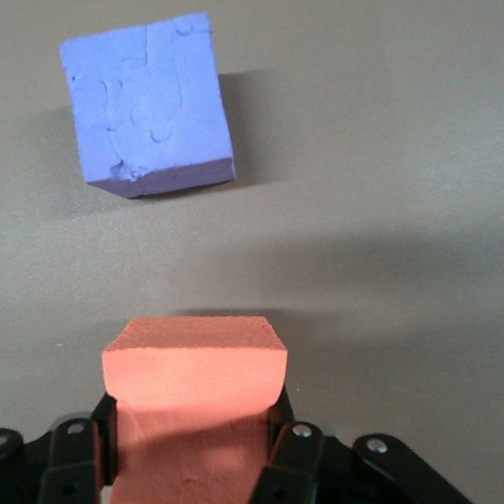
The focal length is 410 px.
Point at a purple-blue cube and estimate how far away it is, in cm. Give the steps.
Pixel: (148, 99)
Opposite edges: (73, 122), (221, 96)
Size in the image = sqrt((221 - 73)^2 + (122 - 96)^2) = 150 px
Physical size: about 6.0 cm
Distance = focal length * physical size / size in the image = 410 * 6.0 / 150 = 16.4 cm
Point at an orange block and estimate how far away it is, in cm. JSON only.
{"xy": [193, 361], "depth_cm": 12.5}
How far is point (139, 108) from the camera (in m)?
0.161
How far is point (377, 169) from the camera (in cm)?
21.5
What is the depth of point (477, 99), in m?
0.211
